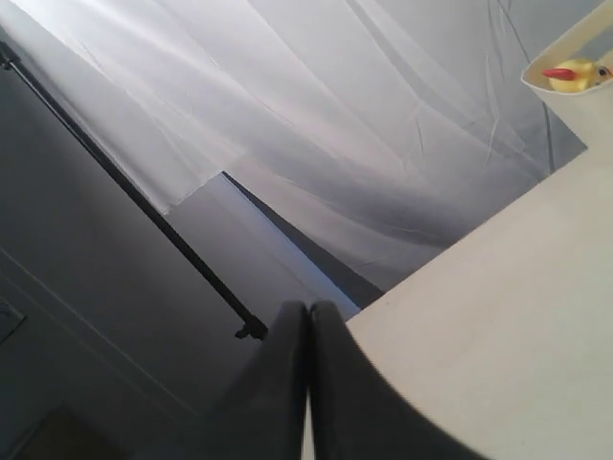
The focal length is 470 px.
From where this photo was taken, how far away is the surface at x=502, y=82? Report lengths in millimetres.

about 752 millimetres

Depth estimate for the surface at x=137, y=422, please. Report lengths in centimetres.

about 143.1 centimetres

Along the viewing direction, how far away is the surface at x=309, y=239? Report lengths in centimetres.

about 102.9 centimetres

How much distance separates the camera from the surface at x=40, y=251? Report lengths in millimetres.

about 1227 millimetres

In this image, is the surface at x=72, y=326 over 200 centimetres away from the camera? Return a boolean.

false

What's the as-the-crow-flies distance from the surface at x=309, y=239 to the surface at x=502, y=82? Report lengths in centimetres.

about 48.8 centimetres

